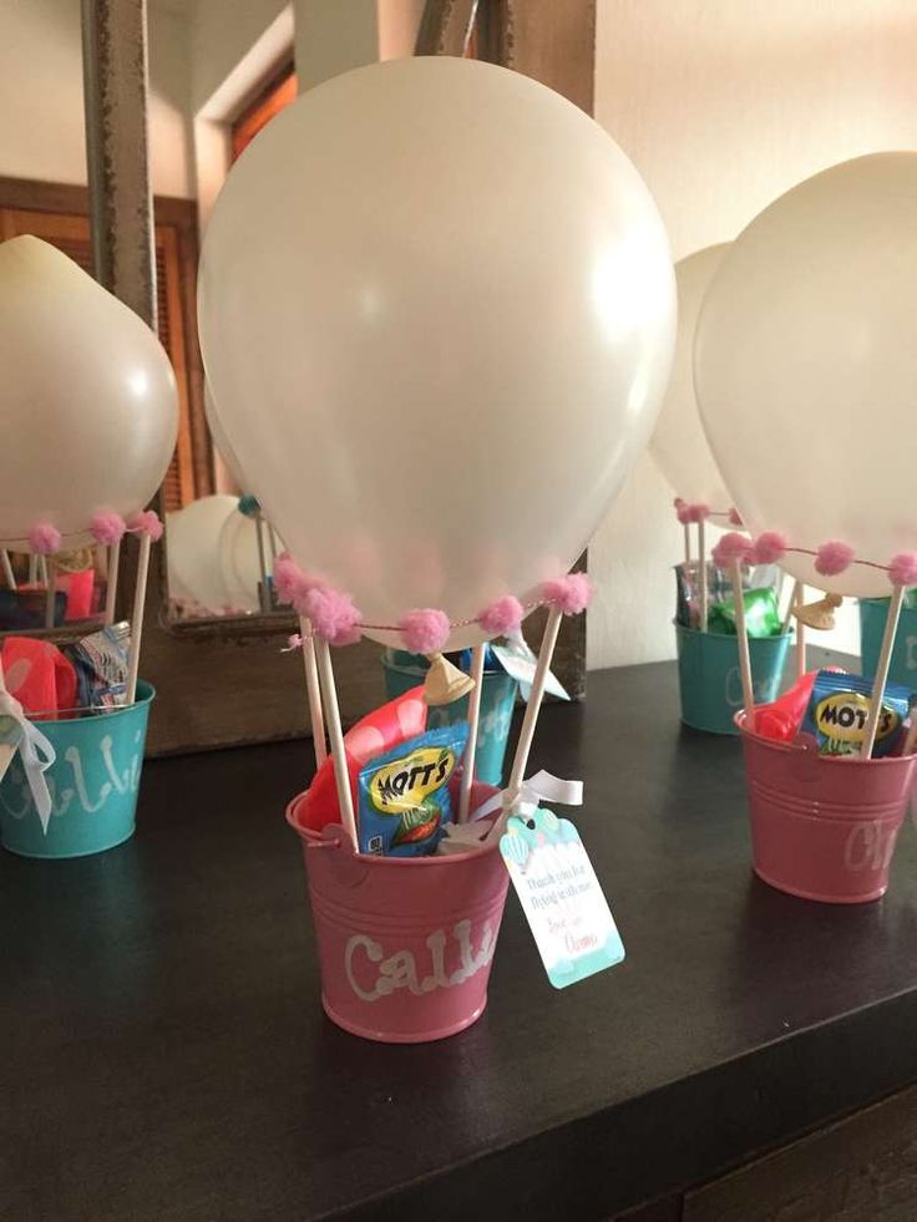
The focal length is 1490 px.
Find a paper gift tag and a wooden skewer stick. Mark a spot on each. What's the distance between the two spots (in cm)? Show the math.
Paper gift tag: pixel (560, 897), depth ~ 74.6 cm
Wooden skewer stick: pixel (335, 741), depth ~ 73.5 cm
Gap in the image plane ~ 13.7 cm
Depth gap = 74.6 - 73.5 = 1.1 cm
Straight-line distance = sqrt(gap in the image plane**2 + depth gap**2) = sqrt(13.7**2 + 1.1**2) = 13.7 cm
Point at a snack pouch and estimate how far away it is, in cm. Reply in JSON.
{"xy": [363, 751], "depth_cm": 80.8}
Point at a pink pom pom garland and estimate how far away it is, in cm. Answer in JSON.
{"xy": [416, 622], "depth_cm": 68.8}
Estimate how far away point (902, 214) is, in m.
0.84
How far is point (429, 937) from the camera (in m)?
0.75
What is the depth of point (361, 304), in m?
0.66
